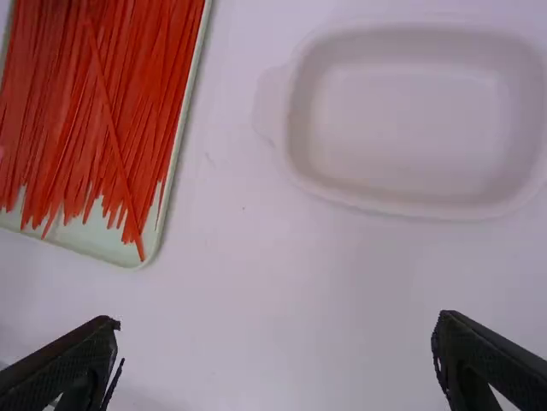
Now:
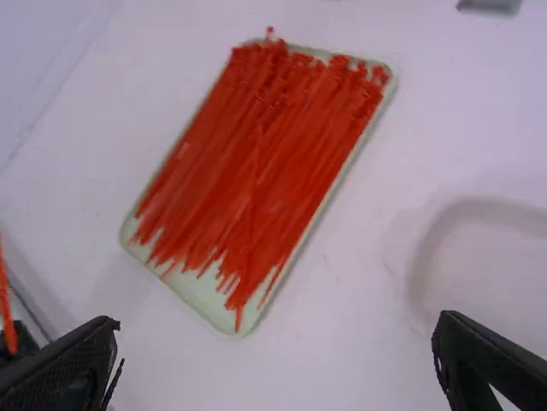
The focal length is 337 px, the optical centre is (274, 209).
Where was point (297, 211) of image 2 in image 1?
[163, 113]
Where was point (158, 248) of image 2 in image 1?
[28, 208]
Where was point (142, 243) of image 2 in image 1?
[8, 210]
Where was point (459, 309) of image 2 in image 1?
[345, 159]
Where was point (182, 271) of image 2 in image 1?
[64, 223]
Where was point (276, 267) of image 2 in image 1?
[160, 182]
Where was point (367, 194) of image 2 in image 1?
[231, 71]
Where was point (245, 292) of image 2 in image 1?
[138, 218]
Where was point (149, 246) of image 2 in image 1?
[18, 210]
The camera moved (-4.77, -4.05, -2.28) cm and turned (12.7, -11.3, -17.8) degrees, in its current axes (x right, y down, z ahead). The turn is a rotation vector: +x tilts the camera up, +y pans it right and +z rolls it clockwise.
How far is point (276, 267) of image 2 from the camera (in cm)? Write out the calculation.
Match in image 1: (160, 182)
Lens distortion: small
Corrected for the turn = (160, 182) rotated by (-12.7, 11.3, 17.8) degrees = (231, 233)
Parallax in x = 231 − 276 = -45 px
Pixels from centre = 231 − 274 = -43 px
Depth = (focal length × move right − pixels from centre × move ahead) ÷ parallax = (337 × (-4.77) − (-43) × (-2.28)) ÷ (-45) = (-1607.49 − 98.04) ÷ (-45) = -1705.53 ÷ (-45) = 37.9 cm
